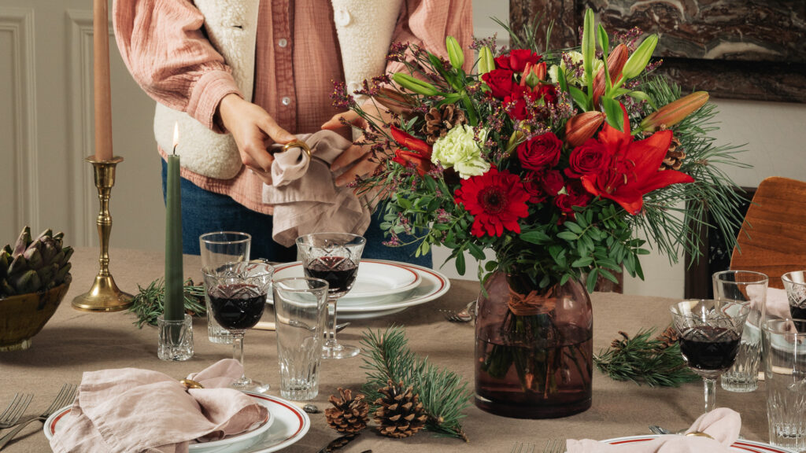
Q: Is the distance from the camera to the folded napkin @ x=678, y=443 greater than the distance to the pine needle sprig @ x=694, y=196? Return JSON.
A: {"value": false}
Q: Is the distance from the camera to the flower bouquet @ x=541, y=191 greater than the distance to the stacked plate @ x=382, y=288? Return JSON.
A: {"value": false}
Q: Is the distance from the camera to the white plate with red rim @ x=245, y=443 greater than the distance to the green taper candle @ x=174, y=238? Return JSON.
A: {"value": false}
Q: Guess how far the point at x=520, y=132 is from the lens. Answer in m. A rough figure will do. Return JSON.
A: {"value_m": 1.40}
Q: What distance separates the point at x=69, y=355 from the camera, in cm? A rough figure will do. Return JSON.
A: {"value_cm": 168}
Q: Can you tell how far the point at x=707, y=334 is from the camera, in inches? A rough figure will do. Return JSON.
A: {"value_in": 57}
